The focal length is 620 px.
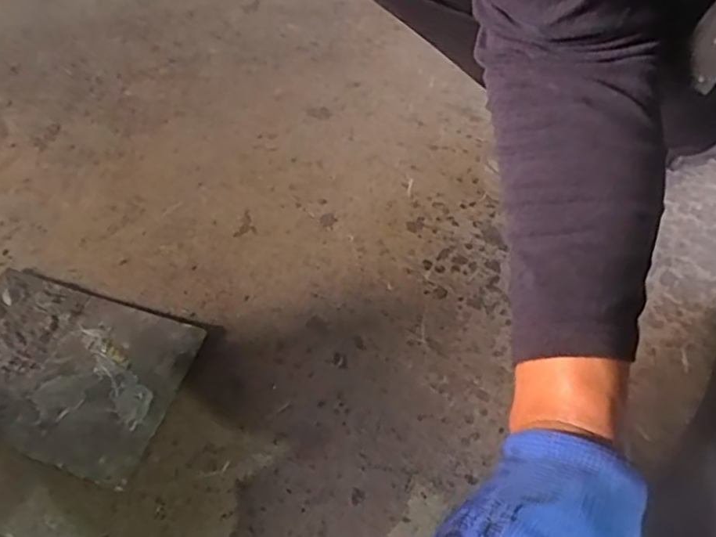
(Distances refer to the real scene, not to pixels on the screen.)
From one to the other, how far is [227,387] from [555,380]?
0.253m

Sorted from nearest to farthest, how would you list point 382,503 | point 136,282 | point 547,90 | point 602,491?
1. point 602,491
2. point 547,90
3. point 382,503
4. point 136,282

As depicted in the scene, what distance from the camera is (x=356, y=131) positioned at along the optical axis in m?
0.675

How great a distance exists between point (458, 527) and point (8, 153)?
1.883ft

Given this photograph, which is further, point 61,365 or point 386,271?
point 386,271

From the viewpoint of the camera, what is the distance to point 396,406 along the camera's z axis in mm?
478

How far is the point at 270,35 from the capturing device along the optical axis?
2.579ft

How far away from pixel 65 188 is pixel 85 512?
32.2 centimetres

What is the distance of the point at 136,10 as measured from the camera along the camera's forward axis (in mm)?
805

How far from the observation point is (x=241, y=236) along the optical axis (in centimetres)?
57.4

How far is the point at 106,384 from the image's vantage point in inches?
18.14

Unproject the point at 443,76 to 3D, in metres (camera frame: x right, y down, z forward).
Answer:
(0.099, -0.225, 0.736)

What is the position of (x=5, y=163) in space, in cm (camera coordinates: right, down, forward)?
(-35.4, -10.5, 60.9)

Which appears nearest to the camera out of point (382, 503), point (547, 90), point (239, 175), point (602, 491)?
point (602, 491)

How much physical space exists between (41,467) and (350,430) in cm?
21.7

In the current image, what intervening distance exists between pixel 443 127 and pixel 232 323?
0.331 metres

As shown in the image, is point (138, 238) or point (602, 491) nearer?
point (602, 491)

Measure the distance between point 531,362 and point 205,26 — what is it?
649mm

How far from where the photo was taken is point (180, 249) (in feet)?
1.832

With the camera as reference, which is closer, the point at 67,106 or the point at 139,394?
the point at 139,394

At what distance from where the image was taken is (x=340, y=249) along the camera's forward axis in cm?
57.2

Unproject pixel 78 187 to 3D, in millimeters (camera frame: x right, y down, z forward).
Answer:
(-273, -79, 595)

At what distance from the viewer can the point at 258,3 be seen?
833 mm
